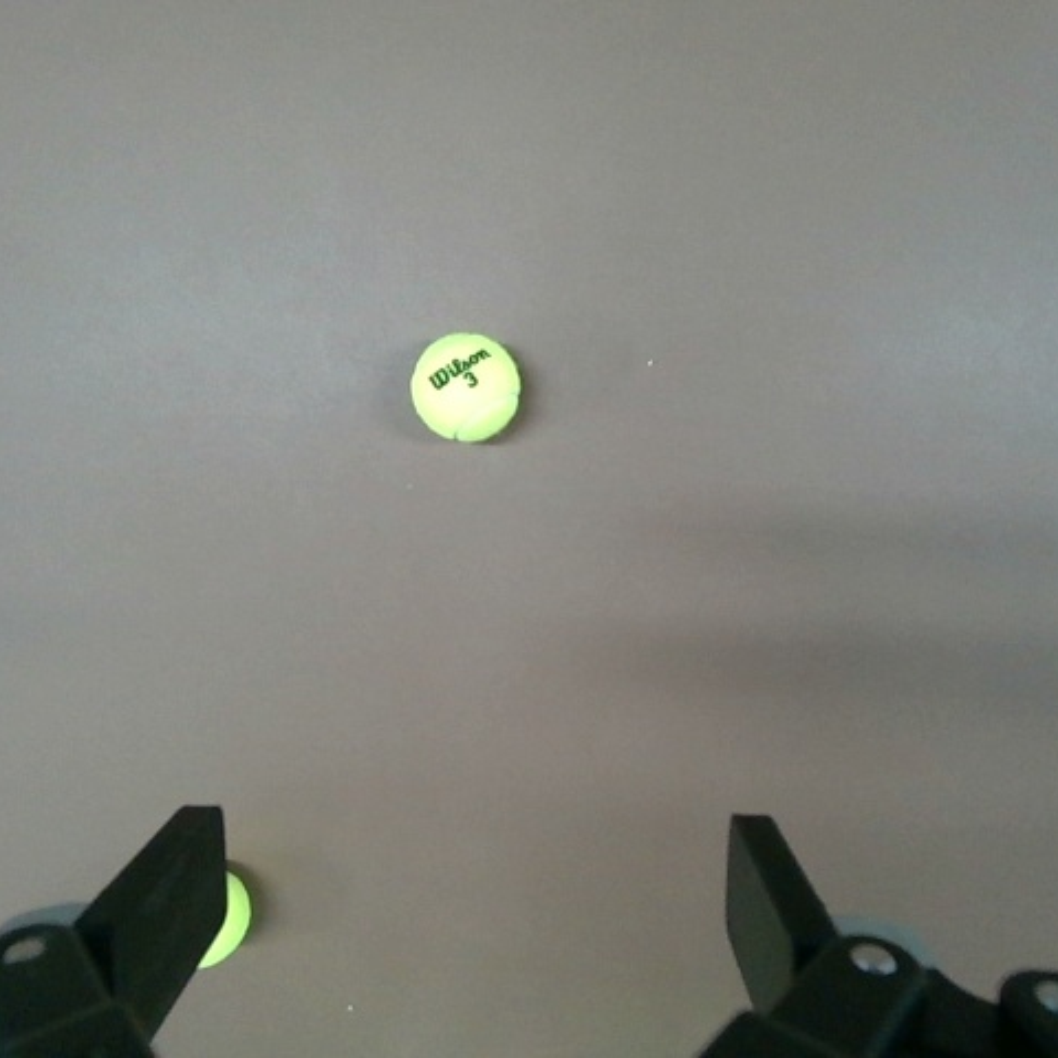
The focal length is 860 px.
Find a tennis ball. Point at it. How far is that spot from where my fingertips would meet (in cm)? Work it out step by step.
Where the fingertips would meet: pixel (477, 861), depth: about 16.4 cm
Tennis ball: pixel (468, 375), depth: about 52.2 cm
Ahead = object depth - fingertip depth = 52.2 - 16.4 = 35.8 cm
Right of the fingertips: about -2.8 cm
Down from the fingertips: about -16.1 cm
Distance = sqrt(ahead^2 + right^2 + down^2) = sqrt(35.8^2 + (-2.8)^2 + (-16.1)^2) = 39.4 cm
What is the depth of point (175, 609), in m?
0.609
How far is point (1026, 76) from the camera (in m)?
0.543
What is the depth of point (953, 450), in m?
0.578
